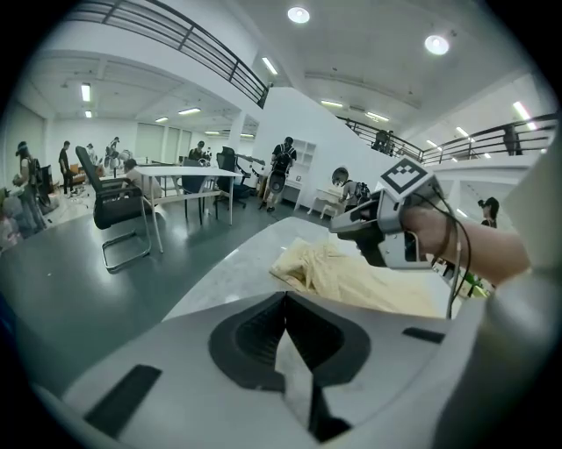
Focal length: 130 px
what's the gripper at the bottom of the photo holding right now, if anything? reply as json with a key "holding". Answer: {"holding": null}
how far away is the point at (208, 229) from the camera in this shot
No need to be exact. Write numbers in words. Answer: One hundred sixty-one centimetres
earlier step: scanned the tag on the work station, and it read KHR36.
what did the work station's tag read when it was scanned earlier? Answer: the tag read KHR36.
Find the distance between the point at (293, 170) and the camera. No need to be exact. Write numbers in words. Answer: Three hundred sixty-six centimetres
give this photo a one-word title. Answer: workshop
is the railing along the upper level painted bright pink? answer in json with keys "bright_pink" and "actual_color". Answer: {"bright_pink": false, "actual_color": "black"}
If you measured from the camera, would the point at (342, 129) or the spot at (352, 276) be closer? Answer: The spot at (352, 276)
